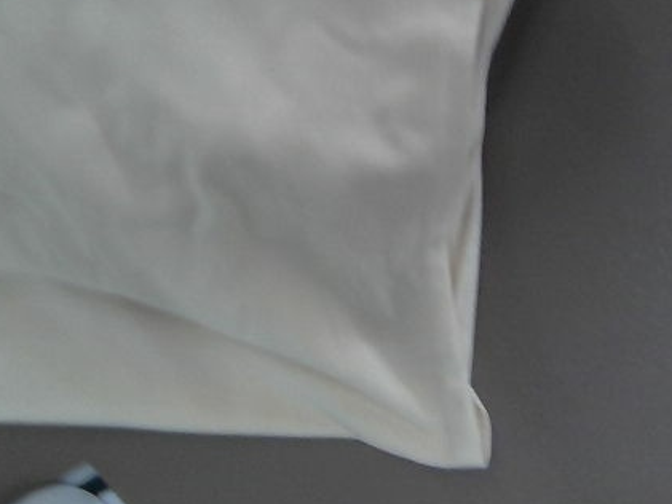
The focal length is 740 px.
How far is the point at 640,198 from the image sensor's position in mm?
219

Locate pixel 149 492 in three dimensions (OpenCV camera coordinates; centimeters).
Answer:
(-6.5, 8.3, 26.9)

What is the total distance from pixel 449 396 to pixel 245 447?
0.07 meters

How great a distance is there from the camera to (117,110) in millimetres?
225

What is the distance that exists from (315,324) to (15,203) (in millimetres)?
100

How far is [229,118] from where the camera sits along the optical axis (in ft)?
0.73

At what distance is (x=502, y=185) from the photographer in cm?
22.3

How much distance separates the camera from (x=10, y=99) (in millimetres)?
228

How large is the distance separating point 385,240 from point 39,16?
0.12 meters

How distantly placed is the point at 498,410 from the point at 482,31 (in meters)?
0.12

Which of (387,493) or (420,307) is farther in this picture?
(387,493)

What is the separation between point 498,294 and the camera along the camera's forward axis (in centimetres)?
23.3

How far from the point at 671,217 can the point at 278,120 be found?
123 mm

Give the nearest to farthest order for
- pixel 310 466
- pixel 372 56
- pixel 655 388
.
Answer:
pixel 372 56, pixel 655 388, pixel 310 466

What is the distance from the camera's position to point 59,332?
0.25 meters

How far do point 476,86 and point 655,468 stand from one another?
142mm

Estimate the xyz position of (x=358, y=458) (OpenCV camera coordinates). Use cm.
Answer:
(0.8, 7.0, 25.6)

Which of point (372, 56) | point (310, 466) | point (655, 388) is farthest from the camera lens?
point (310, 466)

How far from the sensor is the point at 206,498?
0.27m

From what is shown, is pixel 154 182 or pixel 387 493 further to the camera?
pixel 387 493

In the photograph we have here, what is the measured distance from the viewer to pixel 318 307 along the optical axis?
23.5 cm

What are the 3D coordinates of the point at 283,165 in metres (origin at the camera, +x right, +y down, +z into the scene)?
(-0.015, -0.026, 0.218)

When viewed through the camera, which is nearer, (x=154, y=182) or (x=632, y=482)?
(x=154, y=182)
